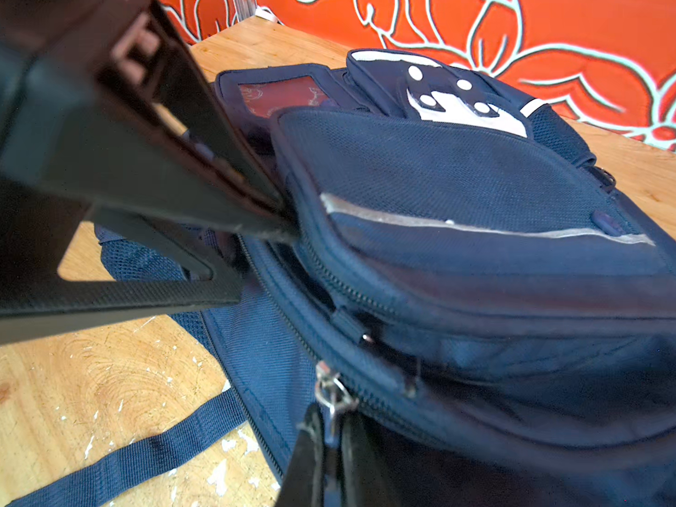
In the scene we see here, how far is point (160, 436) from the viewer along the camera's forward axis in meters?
0.22

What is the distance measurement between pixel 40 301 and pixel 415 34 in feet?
1.86

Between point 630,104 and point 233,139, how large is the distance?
515mm

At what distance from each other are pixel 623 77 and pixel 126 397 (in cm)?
60.8

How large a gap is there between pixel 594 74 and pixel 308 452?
52.6 centimetres

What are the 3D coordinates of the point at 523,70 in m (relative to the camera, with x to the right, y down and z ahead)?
(0.262, -0.243, 0.430)

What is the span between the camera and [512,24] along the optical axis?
0.41 m

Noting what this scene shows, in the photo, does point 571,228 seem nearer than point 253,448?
Yes

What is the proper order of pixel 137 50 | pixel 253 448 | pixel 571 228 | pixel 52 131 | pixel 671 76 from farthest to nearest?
pixel 671 76 → pixel 253 448 → pixel 571 228 → pixel 137 50 → pixel 52 131

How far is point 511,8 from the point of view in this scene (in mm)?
395

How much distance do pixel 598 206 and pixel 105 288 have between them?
10.28 inches

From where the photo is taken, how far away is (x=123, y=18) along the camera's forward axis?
6.6cm

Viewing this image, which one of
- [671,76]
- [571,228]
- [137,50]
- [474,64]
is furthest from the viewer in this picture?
[474,64]

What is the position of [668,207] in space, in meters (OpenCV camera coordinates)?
(0.338, -0.044, 0.320)

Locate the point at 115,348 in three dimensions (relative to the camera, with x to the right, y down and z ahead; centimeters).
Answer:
(-18.2, 7.2, 25.1)

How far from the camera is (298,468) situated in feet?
0.23

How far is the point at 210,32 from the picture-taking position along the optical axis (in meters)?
0.62

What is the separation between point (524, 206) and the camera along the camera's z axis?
0.571ft

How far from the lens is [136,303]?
0.10 meters

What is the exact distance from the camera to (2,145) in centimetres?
4.2

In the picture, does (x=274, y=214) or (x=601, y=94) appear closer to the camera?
(x=274, y=214)

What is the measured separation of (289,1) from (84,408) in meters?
0.68

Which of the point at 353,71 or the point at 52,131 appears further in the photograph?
the point at 353,71
